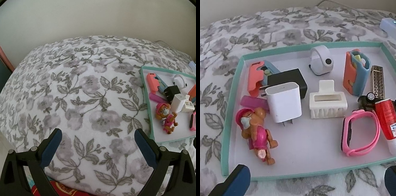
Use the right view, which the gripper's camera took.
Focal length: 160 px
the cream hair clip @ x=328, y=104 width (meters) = 0.052
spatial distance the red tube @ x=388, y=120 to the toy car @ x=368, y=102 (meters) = 0.040
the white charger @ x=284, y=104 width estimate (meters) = 0.041
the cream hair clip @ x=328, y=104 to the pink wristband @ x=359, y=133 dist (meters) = 0.063
